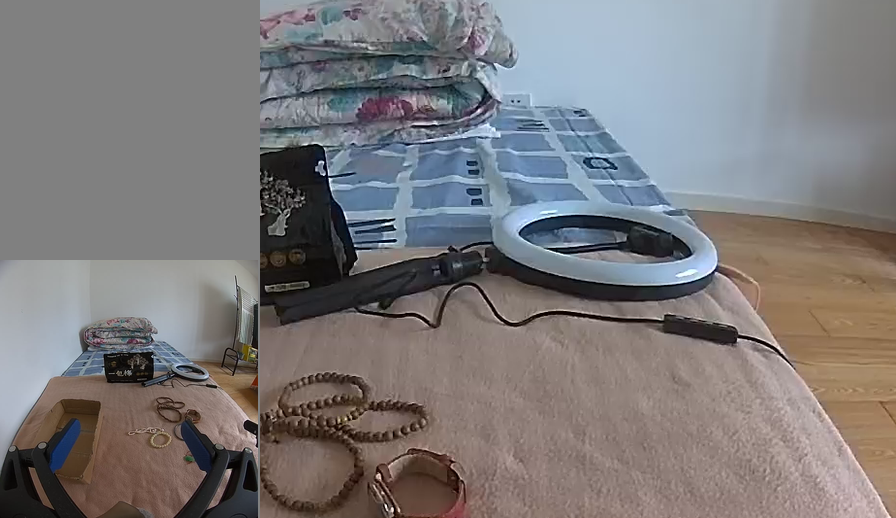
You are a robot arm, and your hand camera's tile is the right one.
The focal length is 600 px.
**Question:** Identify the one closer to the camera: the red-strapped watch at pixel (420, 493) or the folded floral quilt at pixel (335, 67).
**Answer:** The red-strapped watch

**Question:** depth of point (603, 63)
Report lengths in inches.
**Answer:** Around 66.3 in

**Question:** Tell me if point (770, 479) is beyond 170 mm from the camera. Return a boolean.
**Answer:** True

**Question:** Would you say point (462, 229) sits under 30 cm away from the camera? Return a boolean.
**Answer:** False

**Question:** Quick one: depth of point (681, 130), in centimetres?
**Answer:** Around 179.8 cm

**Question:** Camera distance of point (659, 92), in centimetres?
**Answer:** Around 174.2 cm

